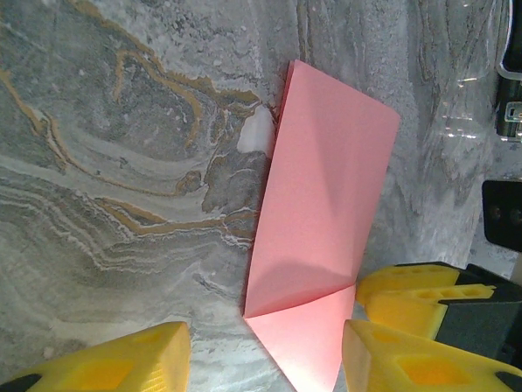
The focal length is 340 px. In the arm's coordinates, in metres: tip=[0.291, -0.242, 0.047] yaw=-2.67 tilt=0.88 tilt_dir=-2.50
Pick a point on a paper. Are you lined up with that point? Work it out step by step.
Paper: pixel (325, 192)
Spot straight below the gripper: (186, 295)
Offset right in the picture: about 0.079 m
Offset up in the picture: about 0.019 m
Picture right, in the arm's axes = (cos(yaw), sin(yaw)) = (cos(-2.67), sin(-2.67)) = (-0.891, -0.454)
Picture up, in the arm's axes = (-sin(yaw), cos(yaw)) = (0.454, -0.891)
Move = offset right * picture right + offset up * picture up = 0.079 * (-0.891, -0.454) + 0.019 * (0.454, -0.891) = (-0.062, -0.053) m
Target = tip + move = (0.291, -0.242) + (-0.062, -0.053) = (0.229, -0.295) m
Distance to move = sqrt((-0.062)^2 + (-0.053)^2) = 0.082 m
Lined up (within 0.02 m)? 0.082 >= 0.02, so no
